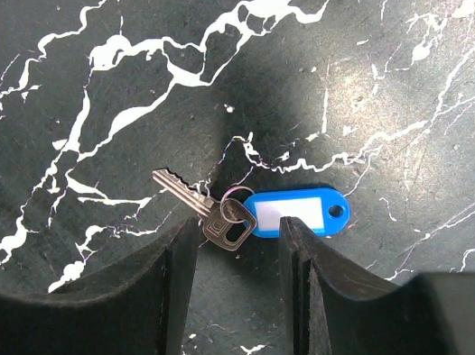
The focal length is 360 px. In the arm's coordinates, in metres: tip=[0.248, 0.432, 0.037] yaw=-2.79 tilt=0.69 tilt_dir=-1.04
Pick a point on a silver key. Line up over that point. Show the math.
Silver key: at (215, 226)
Where the gripper would land: (243, 212)
Error right in the image ≈ -0.014 m
Error up in the image ≈ -0.008 m
Image right, in the arm's axes = (cos(yaw), sin(yaw)) = (cos(-2.79), sin(-2.79)) = (-0.939, -0.344)
Image up, in the arm's axes = (-sin(yaw), cos(yaw)) = (0.344, -0.939)
Move = error right × image right + error up × image up = -0.014 × (-0.939, -0.344) + (-0.008) × (0.344, -0.939) = (0.010, 0.012) m
New position = tip + move = (0.248, 0.432) + (0.010, 0.012) = (0.258, 0.444) m
Distance to move = √(0.010² + 0.012²) = 0.016 m
Already lined up (within 0.02 m)? 0.016 < 0.02, so yes
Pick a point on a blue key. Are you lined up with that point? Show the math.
Blue key: at (323, 210)
Where the gripper would land: (243, 212)
Error right in the image ≈ 0.036 m
Error up in the image ≈ 0.004 m
Image right, in the arm's axes = (cos(yaw), sin(yaw)) = (cos(-2.79), sin(-2.79)) = (-0.939, -0.344)
Image up, in the arm's axes = (-sin(yaw), cos(yaw)) = (0.344, -0.939)
Move = error right × image right + error up × image up = 0.036 × (-0.939, -0.344) + 0.004 × (0.344, -0.939) = (-0.032, -0.016) m
New position = tip + move = (0.248, 0.432) + (-0.032, -0.016) = (0.216, 0.416) m
Distance to move = √((-0.032)² + (-0.016)²) = 0.036 m
Lined up (within 0.02 m)? 0.036 ≥ 0.02, so no
